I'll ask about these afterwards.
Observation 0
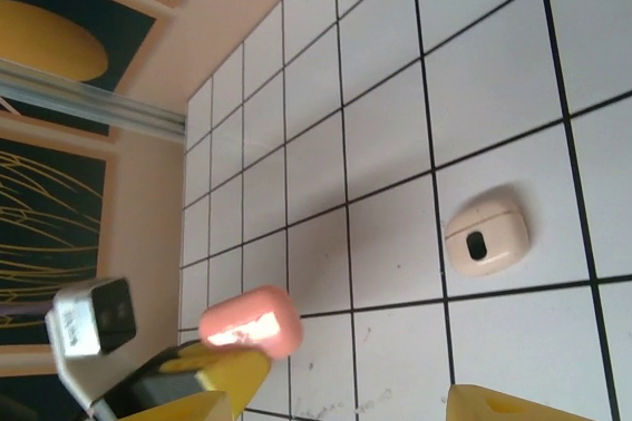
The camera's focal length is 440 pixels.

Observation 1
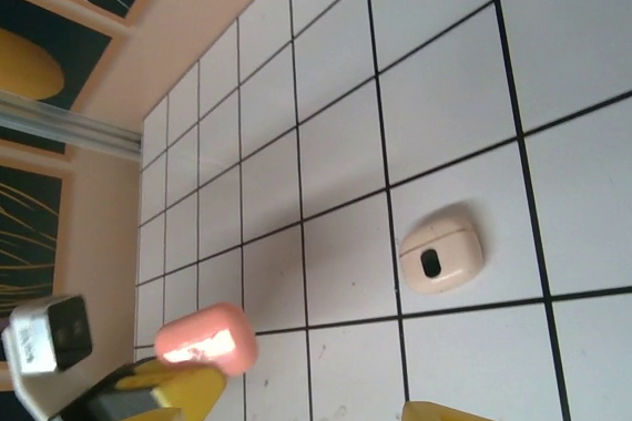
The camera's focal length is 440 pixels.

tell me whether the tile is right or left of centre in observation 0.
right
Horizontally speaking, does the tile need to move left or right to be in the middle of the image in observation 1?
left
